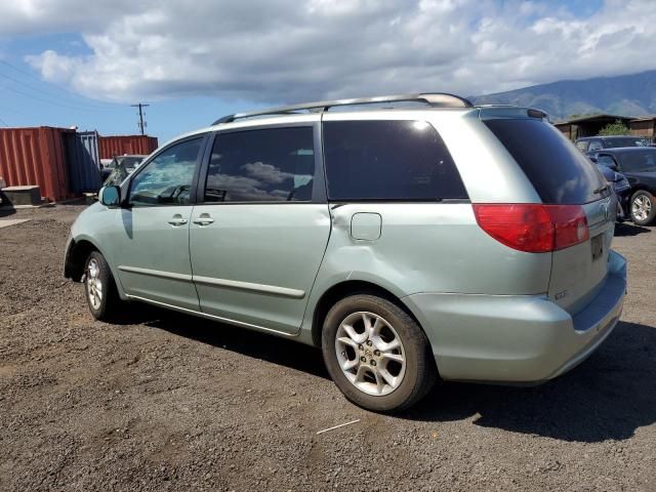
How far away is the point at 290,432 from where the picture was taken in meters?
3.20

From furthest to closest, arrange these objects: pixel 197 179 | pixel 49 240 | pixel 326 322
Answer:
pixel 49 240 > pixel 197 179 > pixel 326 322

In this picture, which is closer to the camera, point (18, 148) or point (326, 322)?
point (326, 322)

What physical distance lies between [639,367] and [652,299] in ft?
6.52

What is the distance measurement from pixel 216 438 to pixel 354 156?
1.80 metres

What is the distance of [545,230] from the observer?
9.13 feet

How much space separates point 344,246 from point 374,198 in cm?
33

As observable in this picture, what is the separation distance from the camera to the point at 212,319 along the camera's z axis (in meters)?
4.29

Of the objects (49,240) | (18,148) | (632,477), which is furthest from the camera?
(18,148)

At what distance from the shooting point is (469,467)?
281cm

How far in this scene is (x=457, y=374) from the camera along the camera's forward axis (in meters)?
3.04

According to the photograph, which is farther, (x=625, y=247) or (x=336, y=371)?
(x=625, y=247)

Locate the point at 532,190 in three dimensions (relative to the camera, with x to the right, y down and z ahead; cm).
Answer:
(103, -28, 286)

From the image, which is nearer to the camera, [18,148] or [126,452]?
[126,452]

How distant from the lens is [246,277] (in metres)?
3.84

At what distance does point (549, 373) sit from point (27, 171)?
61.5 ft

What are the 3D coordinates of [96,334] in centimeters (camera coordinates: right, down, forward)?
(-204, 78, 499)

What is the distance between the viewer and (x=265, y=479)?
2.75m

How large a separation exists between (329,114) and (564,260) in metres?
1.66

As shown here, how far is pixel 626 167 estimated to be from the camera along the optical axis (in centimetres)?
1158

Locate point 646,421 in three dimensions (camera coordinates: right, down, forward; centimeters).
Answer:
(180, 99, 319)

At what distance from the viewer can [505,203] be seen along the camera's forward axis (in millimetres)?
2818

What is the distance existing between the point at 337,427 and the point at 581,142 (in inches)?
618
